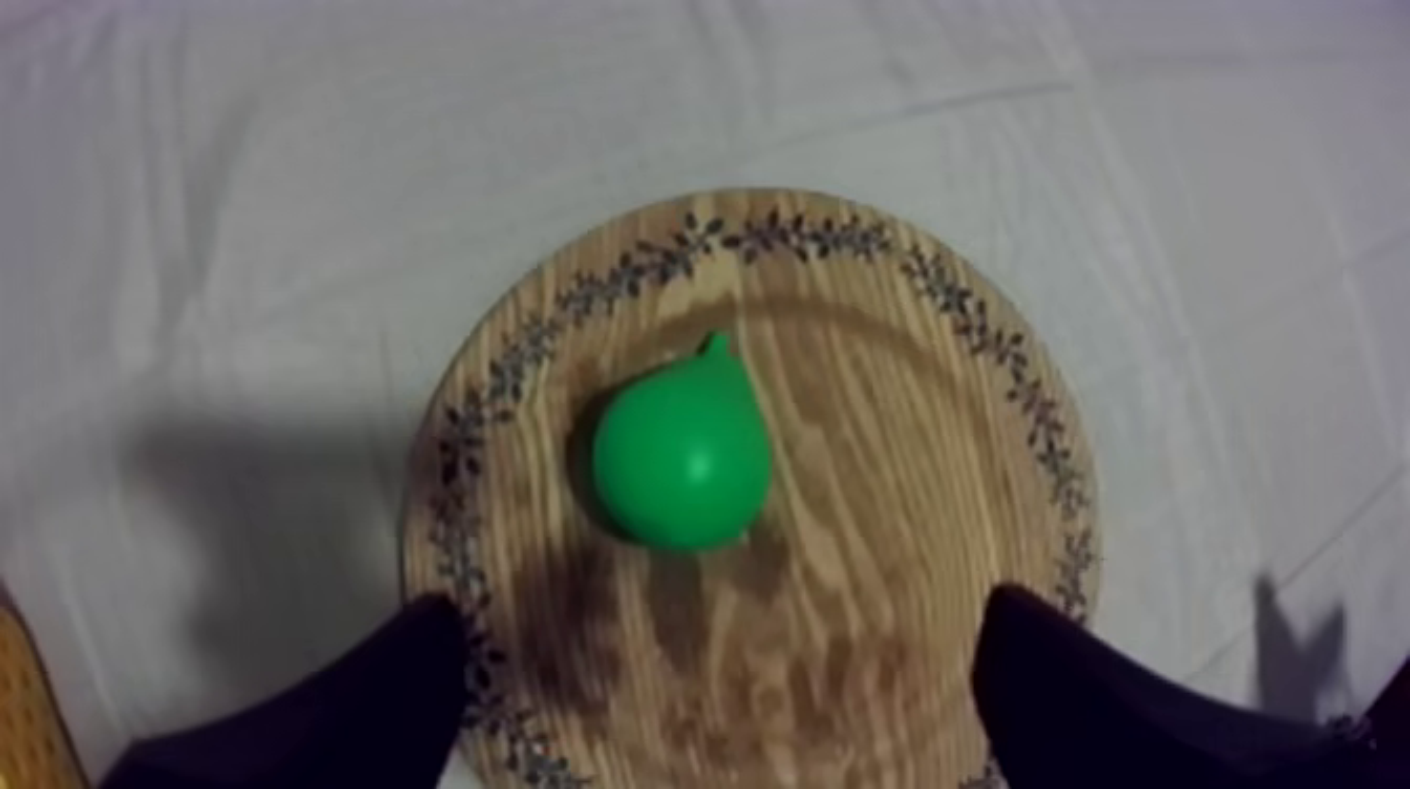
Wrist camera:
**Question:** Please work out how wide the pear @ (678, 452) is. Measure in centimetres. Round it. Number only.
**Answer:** 7

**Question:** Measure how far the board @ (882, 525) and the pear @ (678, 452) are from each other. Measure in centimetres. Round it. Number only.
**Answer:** 11

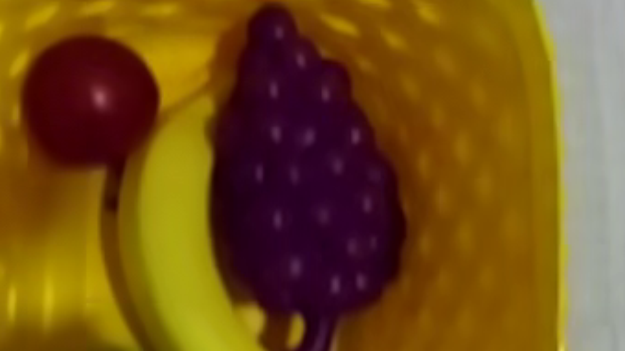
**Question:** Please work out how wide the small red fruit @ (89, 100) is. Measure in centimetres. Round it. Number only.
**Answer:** 5

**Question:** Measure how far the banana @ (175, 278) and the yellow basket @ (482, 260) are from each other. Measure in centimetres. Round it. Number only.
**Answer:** 11

